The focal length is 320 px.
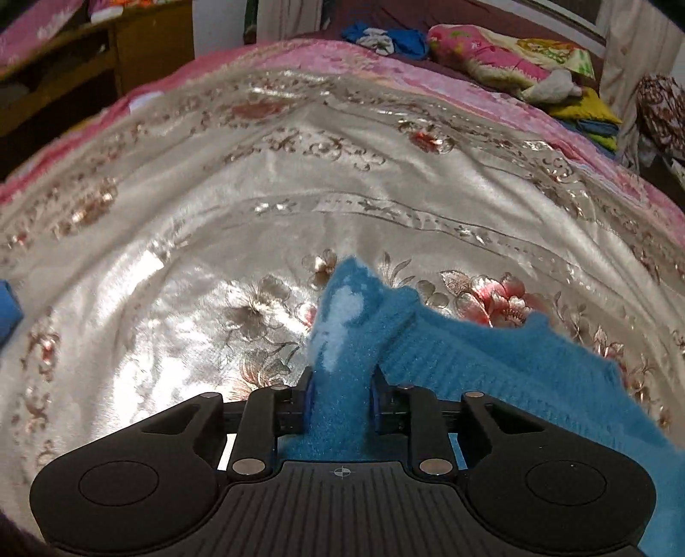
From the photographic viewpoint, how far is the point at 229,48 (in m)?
1.484

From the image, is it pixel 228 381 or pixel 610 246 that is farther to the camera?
pixel 610 246

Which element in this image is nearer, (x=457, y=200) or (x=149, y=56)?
(x=457, y=200)

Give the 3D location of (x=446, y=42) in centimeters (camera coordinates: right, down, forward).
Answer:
(45.3, -113.5, 103.3)

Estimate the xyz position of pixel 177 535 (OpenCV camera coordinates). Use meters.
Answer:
(-0.027, 0.039, 0.036)

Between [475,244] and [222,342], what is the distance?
0.247 meters

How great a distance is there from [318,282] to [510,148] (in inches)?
16.97

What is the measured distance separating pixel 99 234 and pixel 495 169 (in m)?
0.499

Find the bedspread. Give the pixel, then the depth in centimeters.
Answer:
(214,214), 27.1 centimeters

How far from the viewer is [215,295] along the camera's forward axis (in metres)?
0.225

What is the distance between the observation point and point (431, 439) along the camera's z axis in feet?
0.219

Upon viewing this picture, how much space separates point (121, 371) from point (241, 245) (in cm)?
13.9

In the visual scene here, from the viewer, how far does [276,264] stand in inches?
9.89

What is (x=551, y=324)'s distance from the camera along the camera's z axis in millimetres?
256

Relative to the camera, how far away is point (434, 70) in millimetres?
1041

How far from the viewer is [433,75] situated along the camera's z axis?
71.0cm

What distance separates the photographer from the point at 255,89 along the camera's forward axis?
0.502 metres

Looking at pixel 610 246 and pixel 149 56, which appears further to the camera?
pixel 149 56
